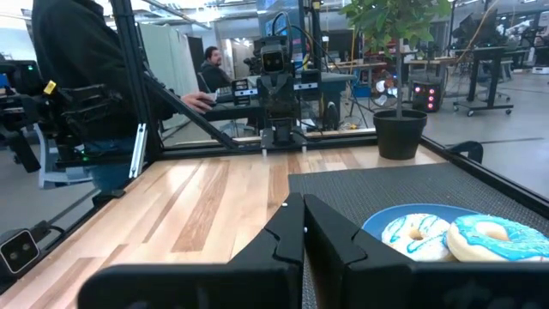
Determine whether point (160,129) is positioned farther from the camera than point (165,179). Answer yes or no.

yes

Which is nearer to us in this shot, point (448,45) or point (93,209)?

point (93,209)

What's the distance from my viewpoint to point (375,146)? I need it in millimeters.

777 mm

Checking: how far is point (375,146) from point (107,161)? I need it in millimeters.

760 mm

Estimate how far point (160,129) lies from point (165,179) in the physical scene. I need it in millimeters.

207 mm

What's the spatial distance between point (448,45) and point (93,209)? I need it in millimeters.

4850 mm

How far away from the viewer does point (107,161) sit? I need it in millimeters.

790 mm

